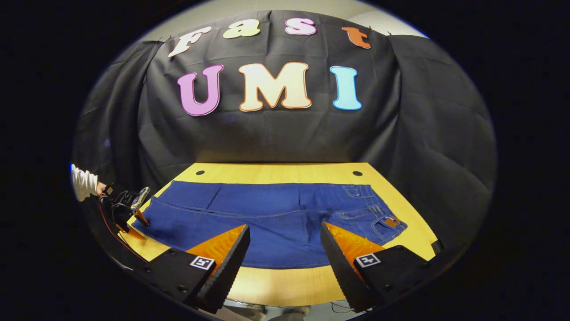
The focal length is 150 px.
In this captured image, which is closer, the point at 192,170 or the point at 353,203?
the point at 353,203

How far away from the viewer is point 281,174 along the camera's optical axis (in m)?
0.651

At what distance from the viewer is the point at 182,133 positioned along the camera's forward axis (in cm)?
64.6

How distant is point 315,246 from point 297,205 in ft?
0.580

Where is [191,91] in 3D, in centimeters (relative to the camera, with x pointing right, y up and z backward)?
(-49.6, 43.3, -54.1)

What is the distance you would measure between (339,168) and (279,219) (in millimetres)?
467

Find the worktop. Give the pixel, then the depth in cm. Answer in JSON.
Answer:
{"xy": [275, 172], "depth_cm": 67.0}

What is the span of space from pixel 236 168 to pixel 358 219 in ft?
2.015

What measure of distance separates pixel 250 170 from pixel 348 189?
1.512 feet

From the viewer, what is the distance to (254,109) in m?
0.622

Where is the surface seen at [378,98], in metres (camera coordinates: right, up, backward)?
(0.526, 0.419, -0.600)

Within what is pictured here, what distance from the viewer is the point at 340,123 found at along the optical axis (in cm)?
67.1

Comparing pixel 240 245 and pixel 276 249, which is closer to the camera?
pixel 240 245

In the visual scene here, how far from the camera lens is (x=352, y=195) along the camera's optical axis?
1.567ft

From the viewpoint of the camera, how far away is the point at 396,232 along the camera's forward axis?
10.34 inches

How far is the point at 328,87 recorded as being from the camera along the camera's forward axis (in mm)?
581

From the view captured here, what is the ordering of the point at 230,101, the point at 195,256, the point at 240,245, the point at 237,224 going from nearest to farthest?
1. the point at 195,256
2. the point at 240,245
3. the point at 237,224
4. the point at 230,101

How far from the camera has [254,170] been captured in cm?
69.0
